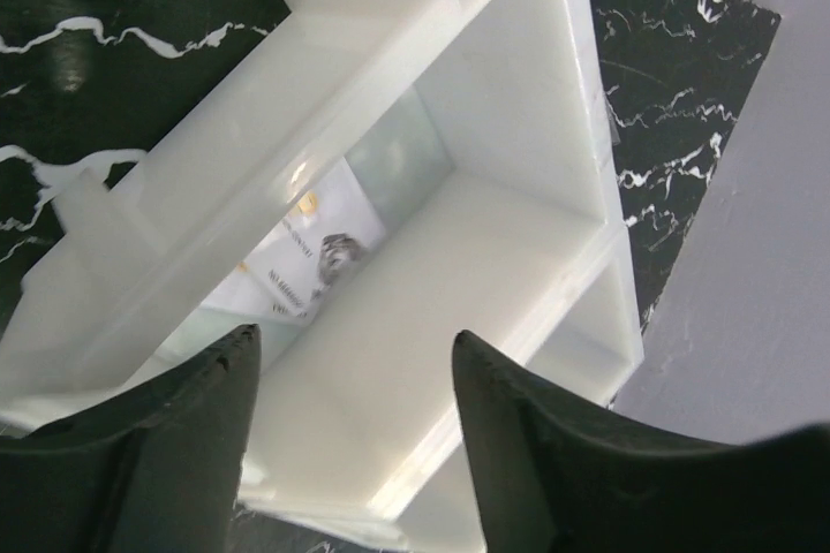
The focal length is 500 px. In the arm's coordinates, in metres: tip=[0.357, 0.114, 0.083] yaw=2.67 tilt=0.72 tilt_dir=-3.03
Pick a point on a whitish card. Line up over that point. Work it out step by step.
Whitish card: at (314, 259)
Going straight down, the gripper lands at: (261, 265)
Gap right in the image ≈ 0.024 m
Gap up in the image ≈ -0.005 m
Image right, in the arm's axes = (cos(yaw), sin(yaw)) = (cos(2.67), sin(2.67)) = (-0.891, 0.454)
Image up, in the arm's axes = (-sin(yaw), cos(yaw)) = (-0.454, -0.891)
Move = gap right × image right + gap up × image up = 0.024 × (-0.891, 0.454) + (-0.005) × (-0.454, -0.891) = (-0.019, 0.015) m
Target = tip + move = (0.357, 0.114) + (-0.019, 0.015) = (0.338, 0.129) m
Distance to move = √((-0.019)² + 0.015²) = 0.024 m
Lined up before moving (within 0.02 m)? 0.024 ≥ 0.02, so no
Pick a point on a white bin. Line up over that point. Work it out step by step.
White bin: at (527, 173)
Going straight down, the gripper lands at: (261, 265)
Gap right in the image ≈ 0.087 m
Gap up in the image ≈ 0.033 m
Image right, in the arm's axes = (cos(yaw), sin(yaw)) = (cos(2.67), sin(2.67)) = (-0.891, 0.454)
Image up, in the arm's axes = (-sin(yaw), cos(yaw)) = (-0.454, -0.891)
Move = gap right × image right + gap up × image up = 0.087 × (-0.891, 0.454) + 0.033 × (-0.454, -0.891) = (-0.092, 0.010) m
Target = tip + move = (0.357, 0.114) + (-0.092, 0.010) = (0.265, 0.124) m
Distance to move = √((-0.092)² + 0.010²) = 0.093 m
Lined up before moving (within 0.02 m)? 0.093 ≥ 0.02, so no
